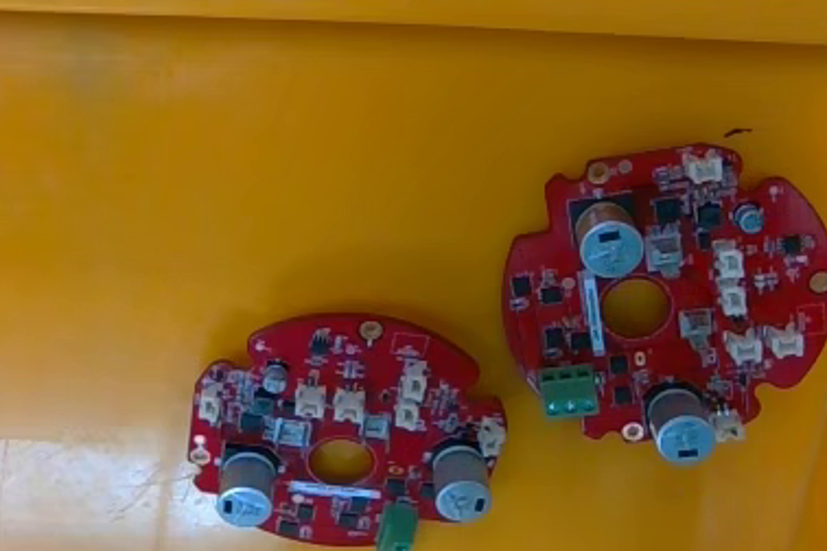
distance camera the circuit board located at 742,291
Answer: Around 23.3 cm.
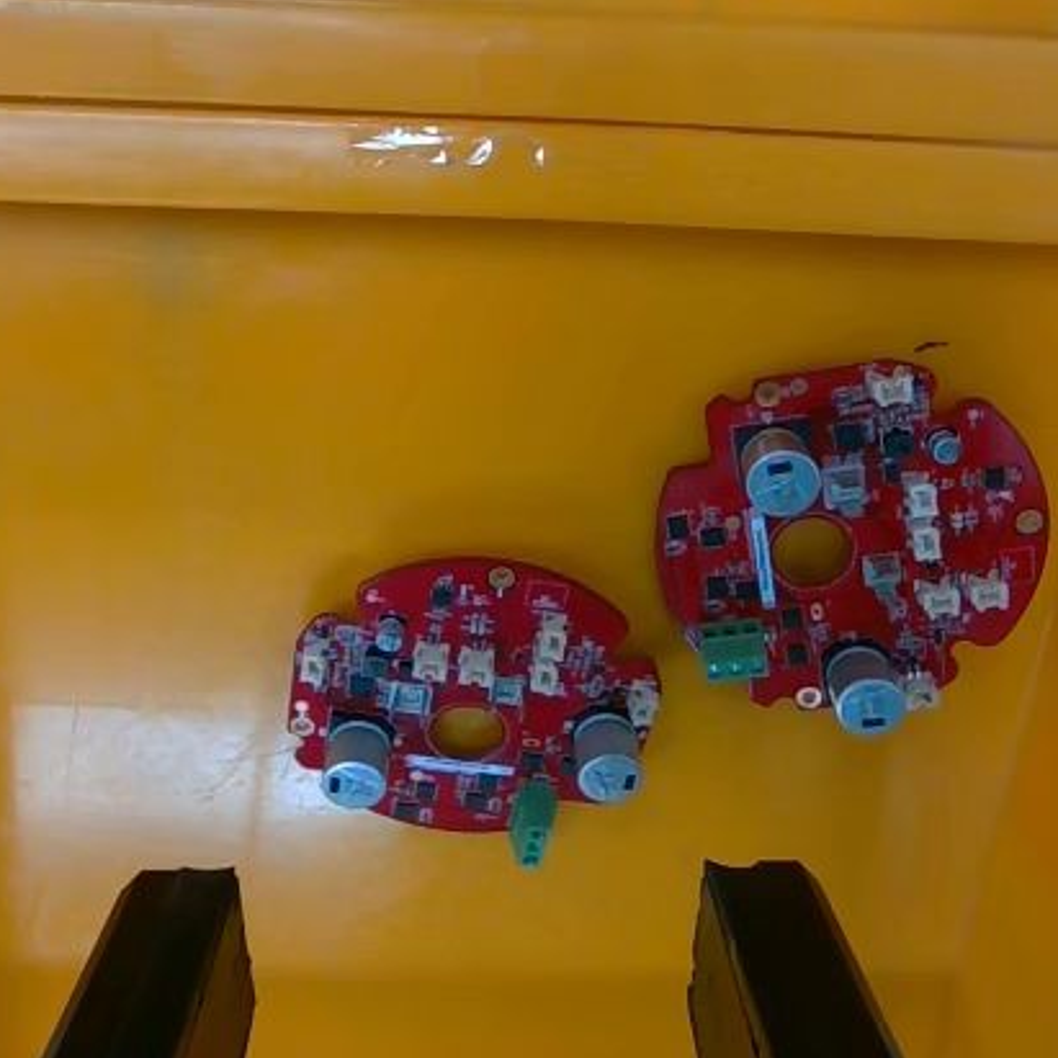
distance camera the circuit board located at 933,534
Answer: Around 23.4 cm.
